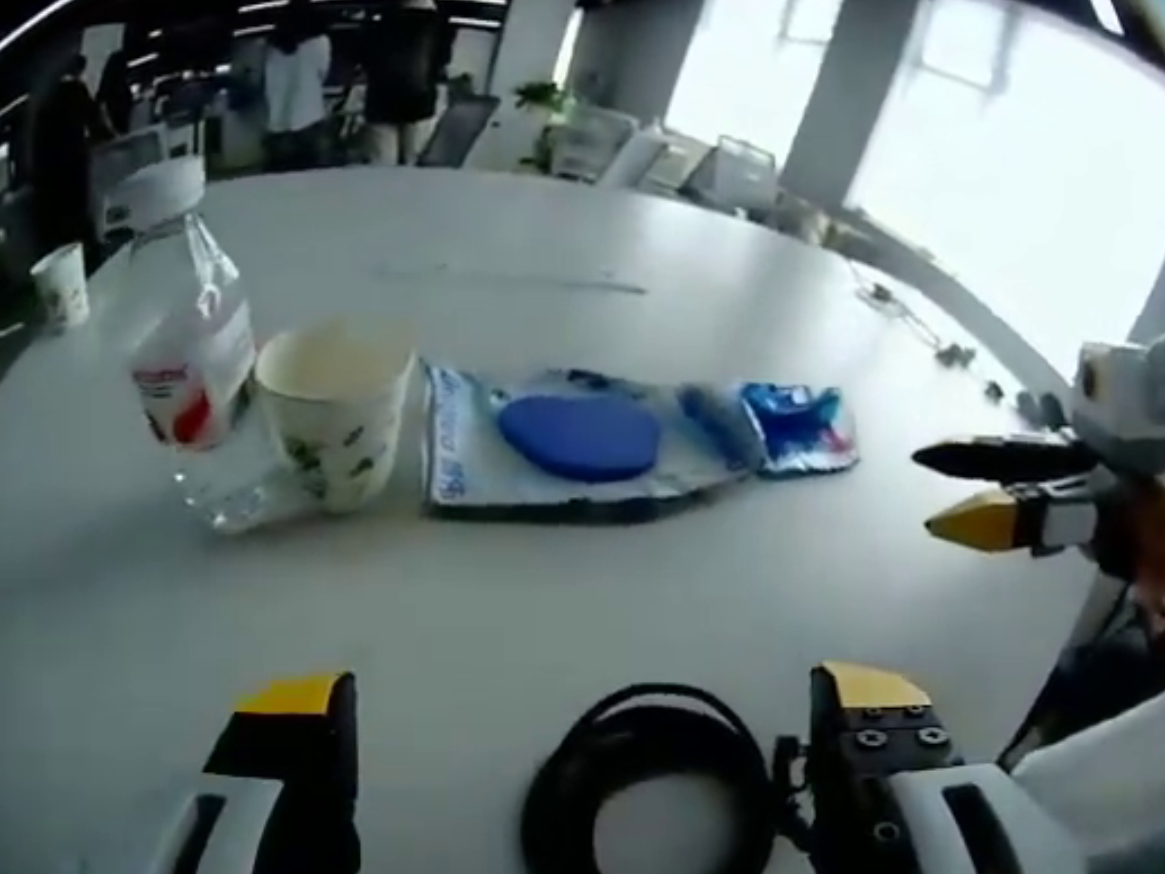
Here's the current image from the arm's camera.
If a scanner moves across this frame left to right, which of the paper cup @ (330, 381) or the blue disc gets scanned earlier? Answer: the paper cup
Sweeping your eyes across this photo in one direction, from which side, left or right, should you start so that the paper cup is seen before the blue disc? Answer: left
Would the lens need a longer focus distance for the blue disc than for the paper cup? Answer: yes
